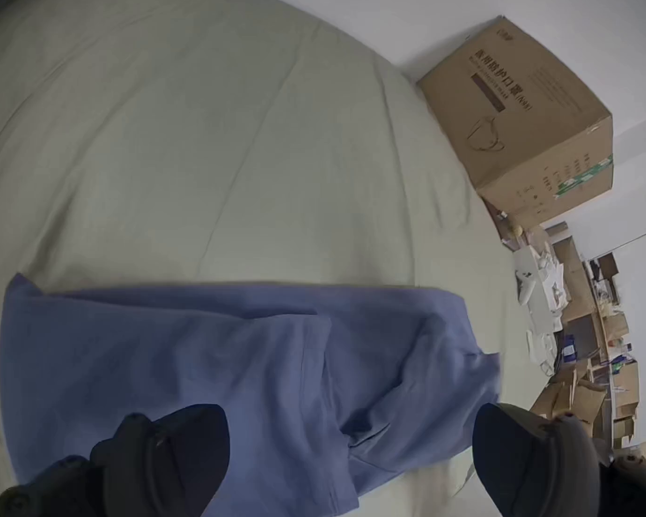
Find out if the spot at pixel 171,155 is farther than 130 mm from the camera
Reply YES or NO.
YES.
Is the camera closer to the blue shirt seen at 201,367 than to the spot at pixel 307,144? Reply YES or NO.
YES.
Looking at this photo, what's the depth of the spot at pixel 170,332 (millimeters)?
140 mm.
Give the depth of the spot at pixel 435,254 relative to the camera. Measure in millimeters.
340 mm.
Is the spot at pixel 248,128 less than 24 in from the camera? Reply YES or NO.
YES.
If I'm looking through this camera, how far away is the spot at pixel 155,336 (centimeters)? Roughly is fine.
13 cm.
